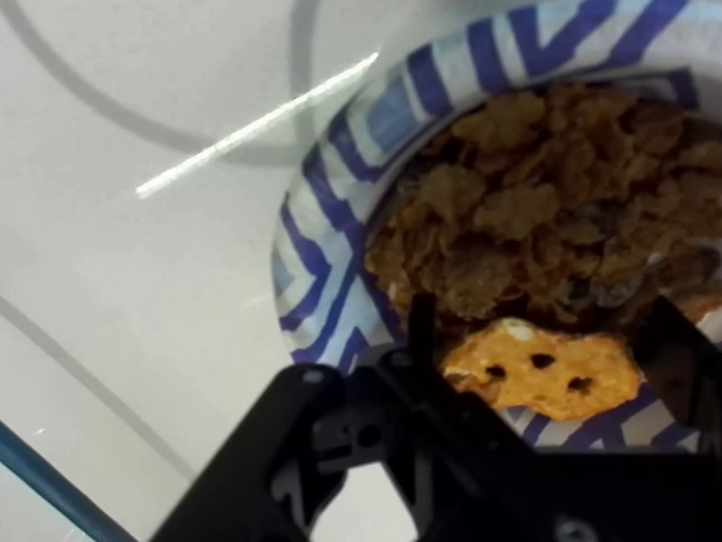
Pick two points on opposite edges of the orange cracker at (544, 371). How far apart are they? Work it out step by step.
True size ≈ 5.8 cm
Edge pixels: (444, 355), (639, 387)
Size in the image = √((639 - 444)² + (387 - 355)²) = 198 px
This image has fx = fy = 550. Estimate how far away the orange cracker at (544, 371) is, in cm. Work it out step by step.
Depth = focal length · true size / size in the image = 550 · 5.8 / 198 = 16.1 cm
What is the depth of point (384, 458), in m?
0.12
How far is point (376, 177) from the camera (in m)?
0.12
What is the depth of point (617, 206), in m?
0.13
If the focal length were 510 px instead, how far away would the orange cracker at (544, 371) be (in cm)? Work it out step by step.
Depth = focal length · true size / size in the image = 510 · 5.8 / 198 = 14.9 cm
